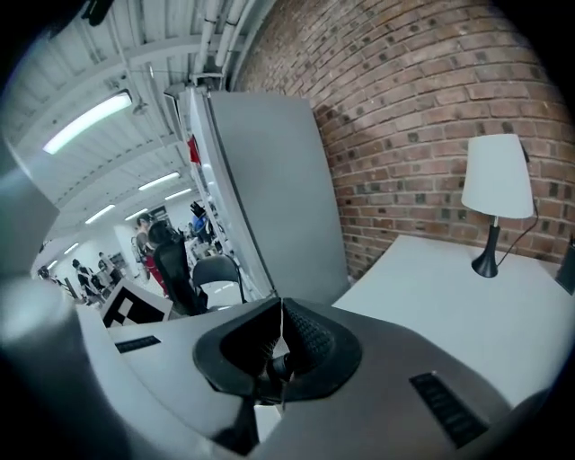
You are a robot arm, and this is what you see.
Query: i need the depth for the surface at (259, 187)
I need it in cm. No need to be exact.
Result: Its depth is about 47 cm.
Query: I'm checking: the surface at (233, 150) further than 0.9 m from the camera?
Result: Nope
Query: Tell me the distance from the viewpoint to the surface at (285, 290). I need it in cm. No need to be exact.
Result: I'd estimate 58 cm.
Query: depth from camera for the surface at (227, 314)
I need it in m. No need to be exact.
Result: The surface at (227, 314) sits about 0.08 m away.
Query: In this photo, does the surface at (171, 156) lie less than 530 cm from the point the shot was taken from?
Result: Yep
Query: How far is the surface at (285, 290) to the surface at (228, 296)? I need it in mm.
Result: Approximately 1552 mm.
